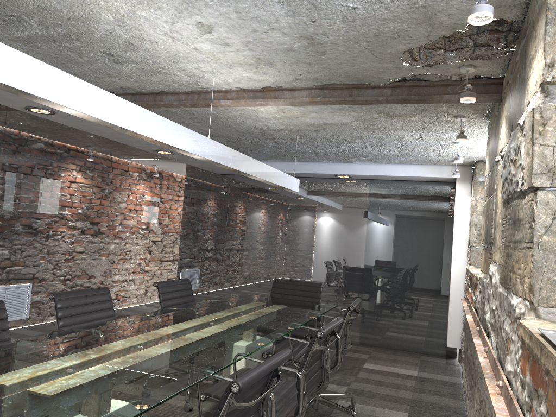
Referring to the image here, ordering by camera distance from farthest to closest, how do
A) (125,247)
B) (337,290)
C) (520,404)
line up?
(337,290), (125,247), (520,404)

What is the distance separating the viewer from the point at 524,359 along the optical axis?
1.30 meters

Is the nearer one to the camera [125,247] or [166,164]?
[125,247]

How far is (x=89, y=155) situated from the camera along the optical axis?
4975 mm

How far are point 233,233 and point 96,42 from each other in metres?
4.24

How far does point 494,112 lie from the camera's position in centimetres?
286

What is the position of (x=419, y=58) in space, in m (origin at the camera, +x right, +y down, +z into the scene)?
(0.70, -0.74, 2.37)

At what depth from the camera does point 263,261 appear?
633 centimetres

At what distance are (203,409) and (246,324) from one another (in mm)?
939

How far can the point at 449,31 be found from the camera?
200 cm

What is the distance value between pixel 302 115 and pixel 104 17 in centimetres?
177

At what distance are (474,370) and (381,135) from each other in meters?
1.94

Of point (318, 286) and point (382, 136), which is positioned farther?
point (318, 286)

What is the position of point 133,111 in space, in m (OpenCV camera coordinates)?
(-0.59, -0.40, 1.96)

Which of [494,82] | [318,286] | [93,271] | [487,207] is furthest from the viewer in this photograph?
[93,271]

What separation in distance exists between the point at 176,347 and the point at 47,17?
5.25ft

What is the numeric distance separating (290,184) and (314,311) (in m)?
1.05

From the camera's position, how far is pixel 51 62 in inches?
110

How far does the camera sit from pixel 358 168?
5594 millimetres

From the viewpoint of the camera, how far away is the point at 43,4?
6.68 ft

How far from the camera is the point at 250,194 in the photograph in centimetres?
646

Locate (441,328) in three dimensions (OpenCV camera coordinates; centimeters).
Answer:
(188, 137, 553)

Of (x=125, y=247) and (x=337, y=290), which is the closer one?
(x=125, y=247)
